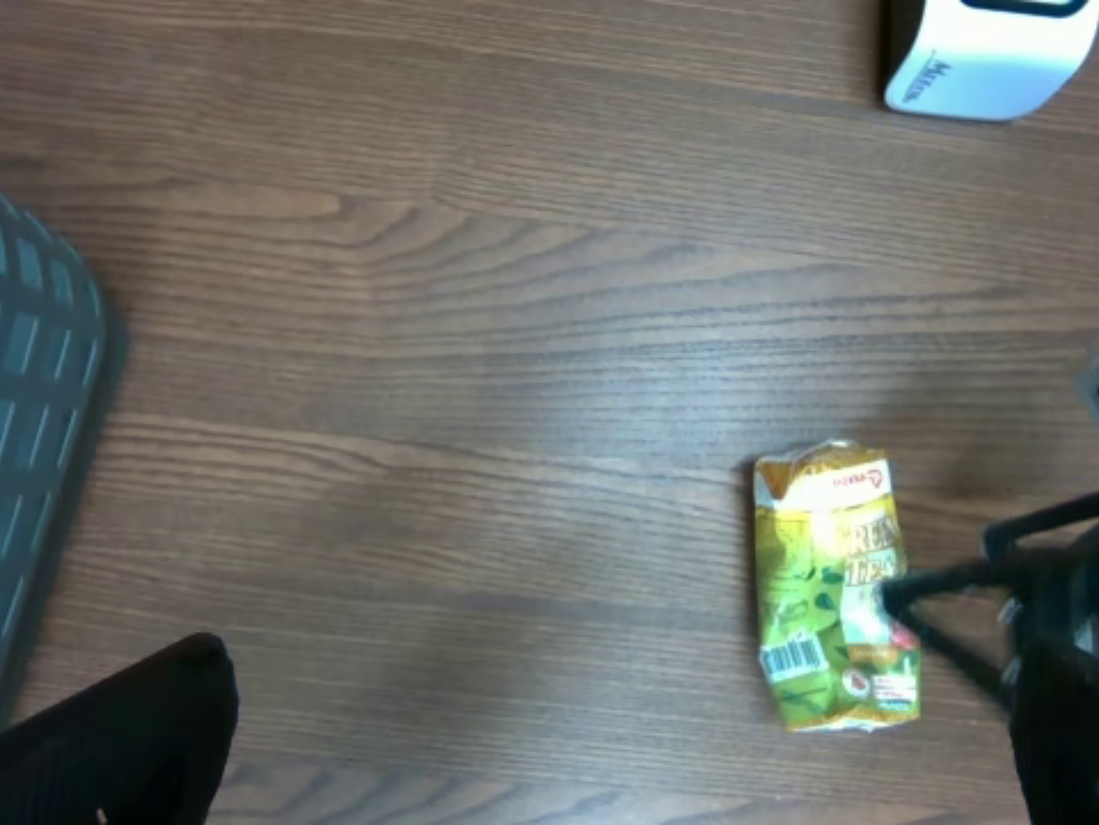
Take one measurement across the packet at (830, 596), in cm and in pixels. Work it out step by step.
Real size: about 12.9 cm
Edge pixels: (808, 449), (851, 728)
Apparent size = sqrt((851 - 808)^2 + (728 - 449)^2) = 282 px
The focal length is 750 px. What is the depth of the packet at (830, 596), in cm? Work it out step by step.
Distance = focal length * real size / apparent size = 750 * 12.9 / 282 = 34.3 cm
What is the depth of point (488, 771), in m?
0.366
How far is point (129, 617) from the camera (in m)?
0.356
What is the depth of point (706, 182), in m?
0.401
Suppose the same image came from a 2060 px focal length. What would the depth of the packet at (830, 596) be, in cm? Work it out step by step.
Distance = focal length * real size / apparent size = 2060 * 12.9 / 282 = 94.2 cm
